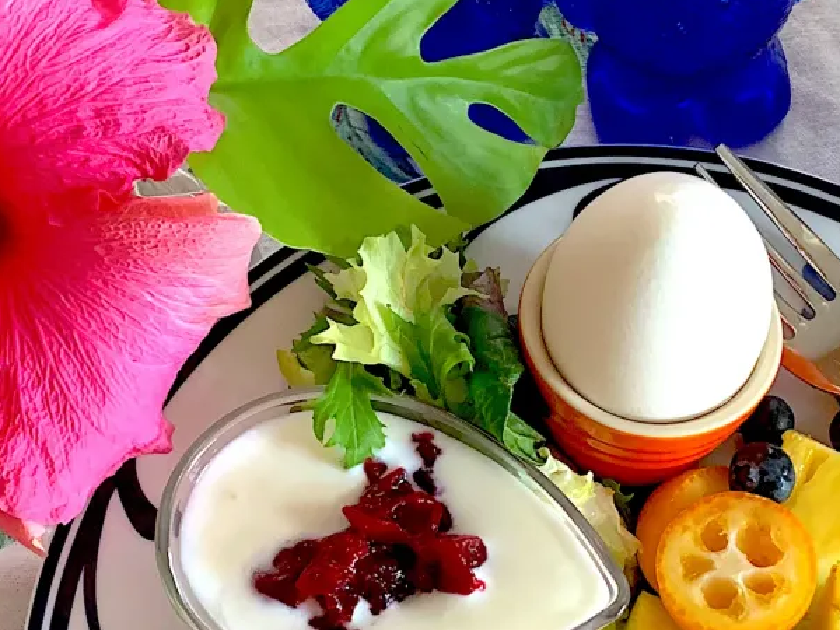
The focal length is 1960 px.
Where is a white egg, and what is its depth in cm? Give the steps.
Position in the image: (657, 300)
Opposite edges: (629, 417), (688, 177)
Apparent size = sqrt((688 - 629)**2 + (417 - 177)**2) = 247 px
True size ~ 4.9 cm
Distance from the camera = focal length * true size / apparent size = 1960 * 4.9 / 247 = 38.9 cm
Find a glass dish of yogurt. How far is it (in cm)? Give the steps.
Position in the image: (378, 553)
Opposite edges: (160, 520), (626, 591)
Apparent size = sqrt((626 - 160)**2 + (591 - 520)**2) = 471 px
True size ~ 9.5 cm
Distance from the camera = focal length * true size / apparent size = 1960 * 9.5 / 471 = 39.5 cm
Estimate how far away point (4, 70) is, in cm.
30.4
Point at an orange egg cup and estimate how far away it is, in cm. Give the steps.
Position in the image: (625, 433)
Opposite edges: (532, 377), (731, 433)
Apparent size = sqrt((731 - 532)**2 + (433 - 377)**2) = 207 px
True size ~ 4.2 cm
Distance from the camera = focal length * true size / apparent size = 1960 * 4.2 / 207 = 39.8 cm
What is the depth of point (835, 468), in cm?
40.5
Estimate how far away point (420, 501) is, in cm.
39.8
